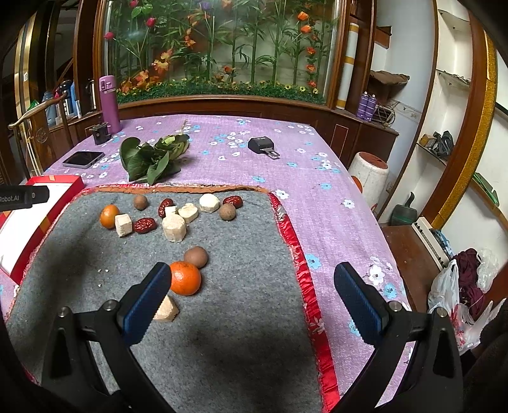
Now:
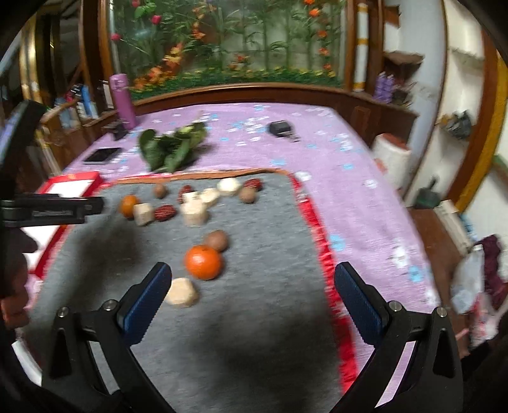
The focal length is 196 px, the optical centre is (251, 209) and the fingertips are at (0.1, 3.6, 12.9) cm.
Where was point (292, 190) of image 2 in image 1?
[271, 209]
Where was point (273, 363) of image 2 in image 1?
[254, 375]
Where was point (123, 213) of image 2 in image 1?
[102, 223]
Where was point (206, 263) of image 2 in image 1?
[186, 279]
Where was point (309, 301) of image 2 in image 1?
[287, 318]
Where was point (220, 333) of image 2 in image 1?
[201, 347]
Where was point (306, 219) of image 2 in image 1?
[284, 237]
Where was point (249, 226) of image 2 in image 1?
[228, 243]
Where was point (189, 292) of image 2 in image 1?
[170, 307]
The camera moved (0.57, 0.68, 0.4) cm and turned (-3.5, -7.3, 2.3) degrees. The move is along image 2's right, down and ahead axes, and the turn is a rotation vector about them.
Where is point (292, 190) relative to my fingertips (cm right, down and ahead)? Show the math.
Same point in image 1: (271, 209)
Lens distortion: small
Without the rotation = (271, 209) rotated by (3.5, 7.3, -2.3) degrees = (297, 196)
Disparity in y = 196 − 190 = 6 px, too small to triangulate
Estimated depth ≈ 25.7 cm
Right of the camera = (x − centre x) × depth ÷ focal length = (292 − 251) × 25.7 ÷ 196 = 5.4 cm
Down from the camera = (y − centre y) × depth ÷ focal length = (190 − 209) × 25.7 ÷ 196 = -2.5 cm
From the fingertips = (right, down, depth) − fingertips = (5.4, -2.5, 25.7) − (0.1, 3.6, 12.9) = (5.3, -6.1, 12.8) cm
Between the fingers? no
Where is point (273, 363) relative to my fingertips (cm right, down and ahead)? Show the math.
Same point in image 1: (254, 375)
Lens distortion: too large to triangulate
Estimated depth ≈ 12.0 cm
Right of the camera ≈ 1.7 cm
Down from the camera ≈ 12.3 cm
From the fingertips = (right, down, depth) − fingertips = (1.7, 12.3, 12.0) − (0.1, 3.6, 12.9) = (1.6, 8.7, -0.9) cm
Between the fingers? no
